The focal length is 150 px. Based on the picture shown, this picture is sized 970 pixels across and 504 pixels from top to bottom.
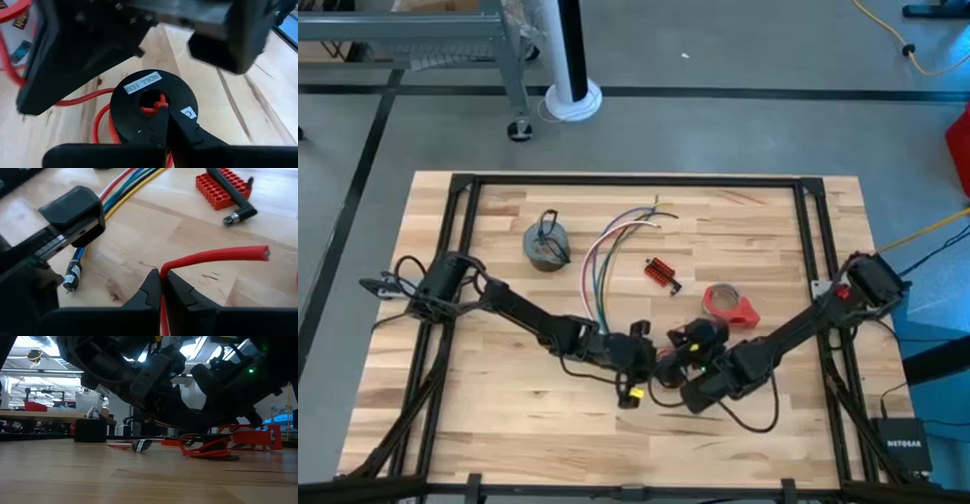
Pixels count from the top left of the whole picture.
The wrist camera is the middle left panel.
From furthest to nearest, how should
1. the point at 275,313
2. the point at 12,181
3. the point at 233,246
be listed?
the point at 12,181 > the point at 233,246 > the point at 275,313

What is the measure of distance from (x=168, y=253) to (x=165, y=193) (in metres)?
0.113

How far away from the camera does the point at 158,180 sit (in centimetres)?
26.1

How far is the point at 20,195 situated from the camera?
0.373 metres

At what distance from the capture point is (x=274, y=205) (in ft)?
0.573

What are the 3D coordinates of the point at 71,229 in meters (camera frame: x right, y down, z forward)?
(-0.051, -0.014, 0.100)

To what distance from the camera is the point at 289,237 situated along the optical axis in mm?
149

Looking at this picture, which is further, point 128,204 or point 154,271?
point 128,204

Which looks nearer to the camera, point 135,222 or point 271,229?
point 271,229

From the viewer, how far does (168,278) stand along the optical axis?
9.0 cm

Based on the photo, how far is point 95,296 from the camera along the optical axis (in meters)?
0.164

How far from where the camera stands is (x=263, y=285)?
0.131 meters

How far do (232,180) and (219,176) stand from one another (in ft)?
0.058

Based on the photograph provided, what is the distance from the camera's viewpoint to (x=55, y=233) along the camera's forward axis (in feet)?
0.316

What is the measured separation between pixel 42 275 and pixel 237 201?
0.201 meters

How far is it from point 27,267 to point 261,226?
8.35 inches

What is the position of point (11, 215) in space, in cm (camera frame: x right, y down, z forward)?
(-29.7, -7.7, 32.4)
